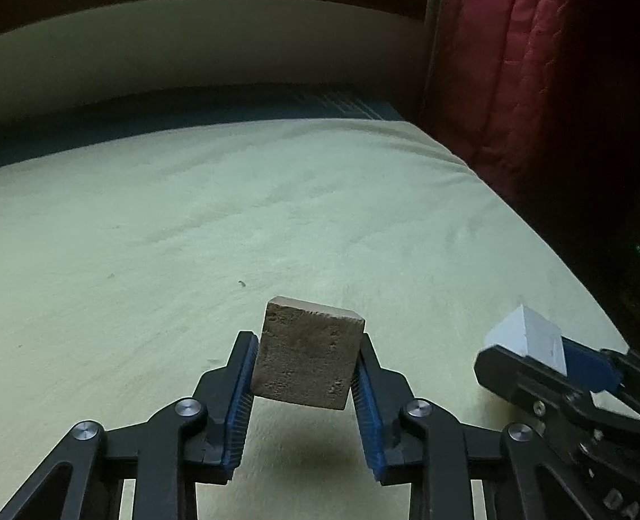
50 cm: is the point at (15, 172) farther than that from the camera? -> no
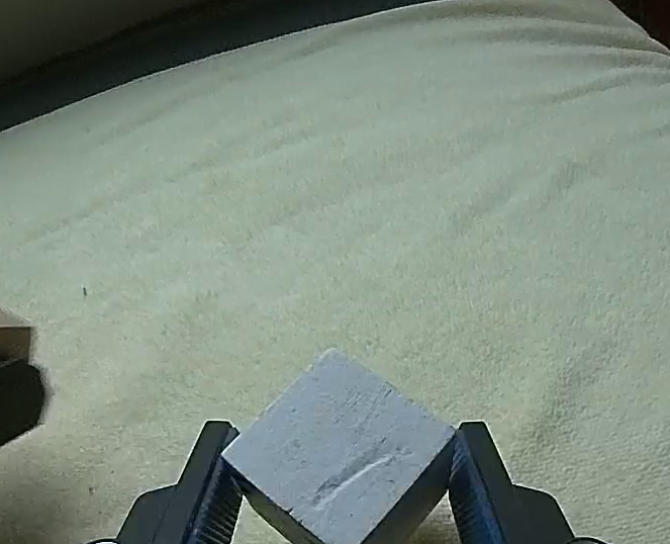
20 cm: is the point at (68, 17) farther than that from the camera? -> yes
